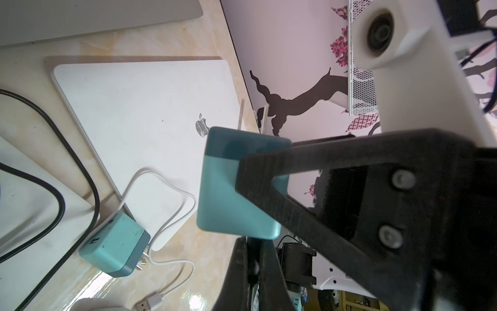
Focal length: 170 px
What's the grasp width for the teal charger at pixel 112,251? 4.8 centimetres.
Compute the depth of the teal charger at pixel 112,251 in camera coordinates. 16.5 centimetres.
